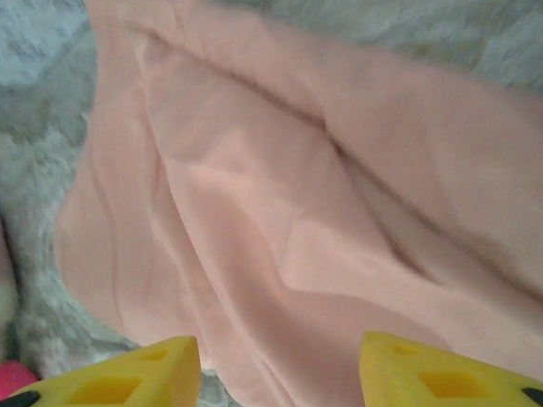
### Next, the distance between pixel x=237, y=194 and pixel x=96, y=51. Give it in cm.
~35.1 centimetres

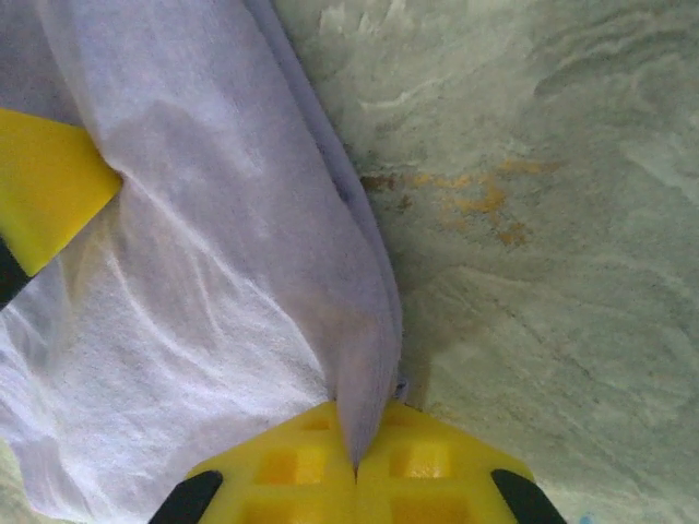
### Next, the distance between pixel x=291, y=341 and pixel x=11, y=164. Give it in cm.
~6.4 centimetres

